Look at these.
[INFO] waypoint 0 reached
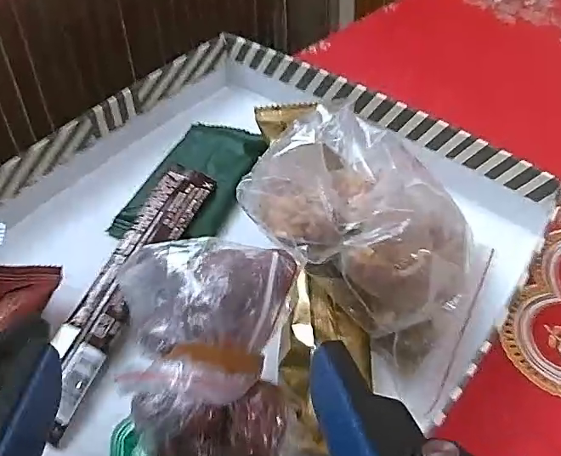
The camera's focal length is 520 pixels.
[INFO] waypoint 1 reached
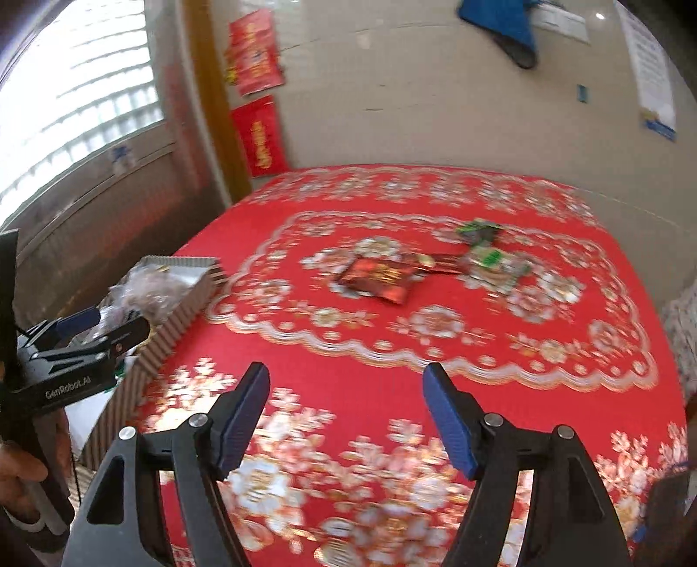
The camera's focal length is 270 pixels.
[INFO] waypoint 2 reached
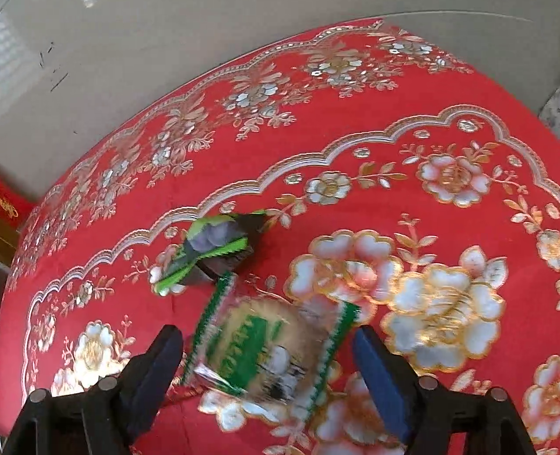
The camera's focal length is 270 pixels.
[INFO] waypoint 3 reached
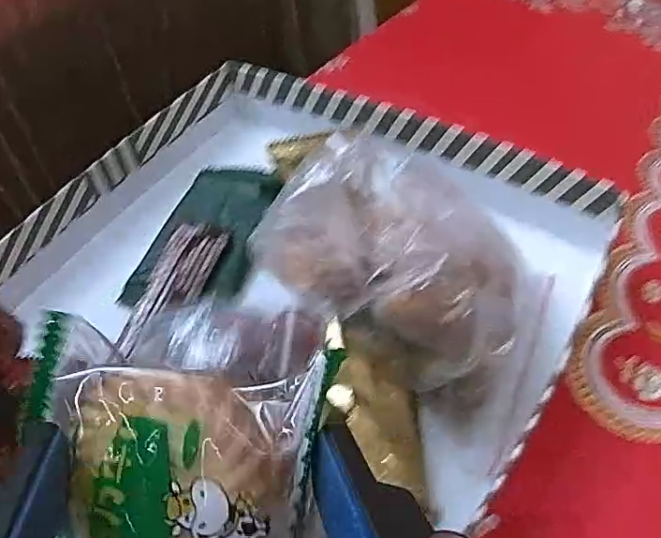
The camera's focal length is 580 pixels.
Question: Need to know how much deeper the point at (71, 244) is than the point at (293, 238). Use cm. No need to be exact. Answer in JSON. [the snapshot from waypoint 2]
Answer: {"value_cm": 10}

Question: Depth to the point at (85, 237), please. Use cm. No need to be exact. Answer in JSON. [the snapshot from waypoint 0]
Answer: {"value_cm": 25}

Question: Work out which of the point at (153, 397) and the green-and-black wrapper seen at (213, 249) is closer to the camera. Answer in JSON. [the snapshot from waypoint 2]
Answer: {"value": "point at (153, 397)"}

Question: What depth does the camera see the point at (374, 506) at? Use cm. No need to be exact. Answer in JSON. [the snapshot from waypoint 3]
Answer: {"value_cm": 9}

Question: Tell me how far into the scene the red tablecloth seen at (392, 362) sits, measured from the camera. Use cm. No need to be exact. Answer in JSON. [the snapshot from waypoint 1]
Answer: {"value_cm": 23}

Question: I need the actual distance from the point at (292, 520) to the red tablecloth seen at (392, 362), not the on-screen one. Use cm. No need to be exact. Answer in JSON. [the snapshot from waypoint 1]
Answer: {"value_cm": 16}

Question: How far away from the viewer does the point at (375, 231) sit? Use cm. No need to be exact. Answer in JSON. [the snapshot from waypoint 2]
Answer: {"value_cm": 14}

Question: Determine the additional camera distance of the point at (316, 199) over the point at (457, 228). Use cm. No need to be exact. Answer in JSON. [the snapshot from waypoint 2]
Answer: {"value_cm": 4}

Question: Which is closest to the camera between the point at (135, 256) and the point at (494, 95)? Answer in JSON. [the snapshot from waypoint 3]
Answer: {"value": "point at (135, 256)"}

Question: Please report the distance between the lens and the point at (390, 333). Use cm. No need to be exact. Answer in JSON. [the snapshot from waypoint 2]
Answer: {"value_cm": 11}

